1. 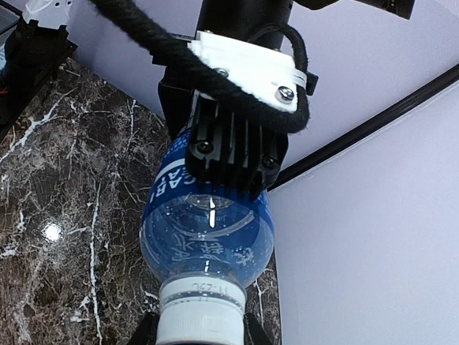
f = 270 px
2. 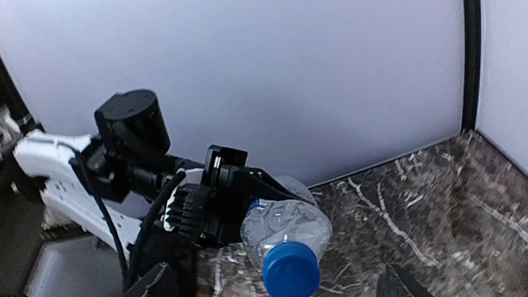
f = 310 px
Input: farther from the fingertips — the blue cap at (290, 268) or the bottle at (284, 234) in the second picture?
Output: The bottle
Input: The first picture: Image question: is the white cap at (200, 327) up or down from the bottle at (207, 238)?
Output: Down
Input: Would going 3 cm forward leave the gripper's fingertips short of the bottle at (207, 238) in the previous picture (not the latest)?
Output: No
